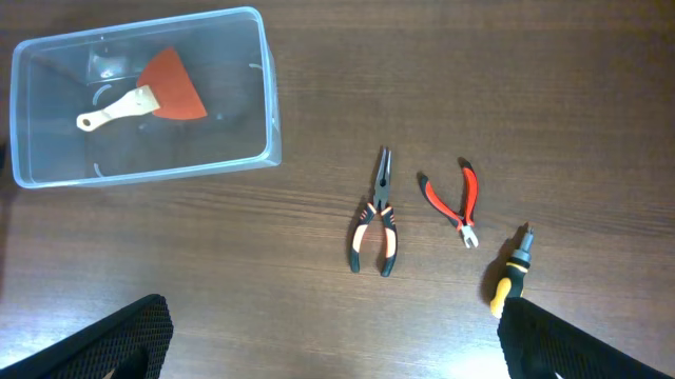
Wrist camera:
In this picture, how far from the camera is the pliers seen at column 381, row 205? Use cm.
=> Maybe 45.1 centimeters.
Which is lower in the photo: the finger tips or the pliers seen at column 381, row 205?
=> In the photo, the finger tips appear lower than the pliers seen at column 381, row 205.
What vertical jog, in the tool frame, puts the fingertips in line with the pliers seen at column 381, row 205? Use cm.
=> Move 13.7 centimeters down.
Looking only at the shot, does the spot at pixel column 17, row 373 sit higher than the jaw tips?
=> No.
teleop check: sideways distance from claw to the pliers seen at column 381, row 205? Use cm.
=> About 5.9 centimeters right.
